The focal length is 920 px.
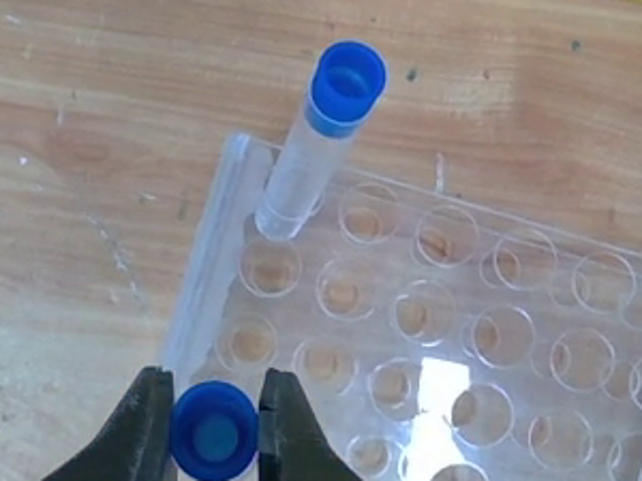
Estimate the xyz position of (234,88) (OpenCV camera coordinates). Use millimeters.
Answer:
(-24, -42, 255)

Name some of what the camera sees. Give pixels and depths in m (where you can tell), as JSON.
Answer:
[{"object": "blue-capped tube", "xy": [215, 435], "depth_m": 0.119}, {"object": "clear plastic rack", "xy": [478, 390]}]

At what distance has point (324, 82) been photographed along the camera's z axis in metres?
0.170

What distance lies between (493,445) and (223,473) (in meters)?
0.140

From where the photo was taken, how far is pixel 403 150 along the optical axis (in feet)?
0.836

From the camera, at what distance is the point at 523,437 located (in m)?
0.245

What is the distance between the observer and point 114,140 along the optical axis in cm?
25.3

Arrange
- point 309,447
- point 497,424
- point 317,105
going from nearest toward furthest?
1. point 309,447
2. point 317,105
3. point 497,424

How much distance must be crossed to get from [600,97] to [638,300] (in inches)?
2.22

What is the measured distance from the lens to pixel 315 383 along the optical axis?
0.245 metres

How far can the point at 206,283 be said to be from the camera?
0.248 metres

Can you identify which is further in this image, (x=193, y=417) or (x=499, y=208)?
(x=499, y=208)

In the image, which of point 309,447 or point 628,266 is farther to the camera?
point 628,266

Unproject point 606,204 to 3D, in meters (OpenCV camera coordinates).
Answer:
(0.077, -0.010, 0.255)

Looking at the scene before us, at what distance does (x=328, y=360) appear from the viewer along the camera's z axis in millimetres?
246

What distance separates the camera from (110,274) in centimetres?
24.8

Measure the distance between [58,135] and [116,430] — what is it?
157mm

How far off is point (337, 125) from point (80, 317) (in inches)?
4.24
